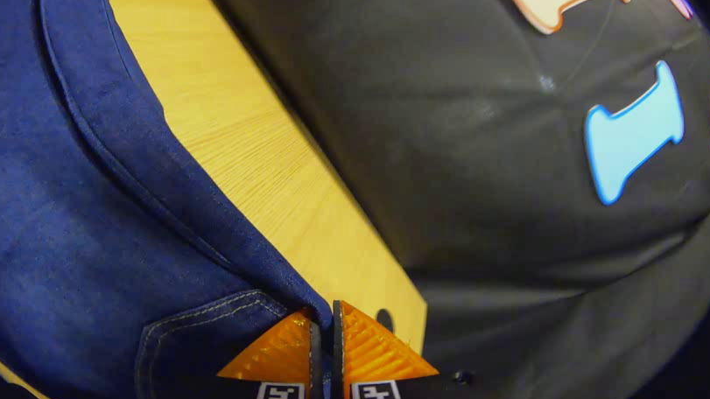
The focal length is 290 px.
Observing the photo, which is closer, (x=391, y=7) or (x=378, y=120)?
(x=391, y=7)

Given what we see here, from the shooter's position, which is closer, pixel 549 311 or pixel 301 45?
pixel 301 45

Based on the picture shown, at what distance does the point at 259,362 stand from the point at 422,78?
0.319 meters

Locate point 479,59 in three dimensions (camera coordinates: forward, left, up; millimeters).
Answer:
(251, -142, 170)

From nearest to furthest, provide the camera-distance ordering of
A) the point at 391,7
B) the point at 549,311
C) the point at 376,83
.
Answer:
the point at 391,7 < the point at 376,83 < the point at 549,311

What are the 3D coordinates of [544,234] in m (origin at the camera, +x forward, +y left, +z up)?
(0.381, -0.314, -0.072)

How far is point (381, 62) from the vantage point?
0.924 ft

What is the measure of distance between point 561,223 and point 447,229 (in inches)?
7.78

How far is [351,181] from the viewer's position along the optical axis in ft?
1.321

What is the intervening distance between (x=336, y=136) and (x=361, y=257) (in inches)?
7.51

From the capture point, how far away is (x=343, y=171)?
1.305ft

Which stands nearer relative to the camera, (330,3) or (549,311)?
(330,3)

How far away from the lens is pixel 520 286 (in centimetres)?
50.1

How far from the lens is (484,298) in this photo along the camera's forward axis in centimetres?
53.0

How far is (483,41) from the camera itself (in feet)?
0.775

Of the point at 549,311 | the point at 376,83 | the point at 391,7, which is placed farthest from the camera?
the point at 549,311

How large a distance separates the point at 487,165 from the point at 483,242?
0.526 ft

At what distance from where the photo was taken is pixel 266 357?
87 millimetres

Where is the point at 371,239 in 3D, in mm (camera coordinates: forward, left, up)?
(433, -27, -71)

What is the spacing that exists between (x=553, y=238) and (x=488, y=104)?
289mm

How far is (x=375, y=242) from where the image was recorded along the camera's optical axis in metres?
0.440

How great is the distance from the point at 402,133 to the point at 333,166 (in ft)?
0.398

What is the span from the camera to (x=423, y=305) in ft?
1.765
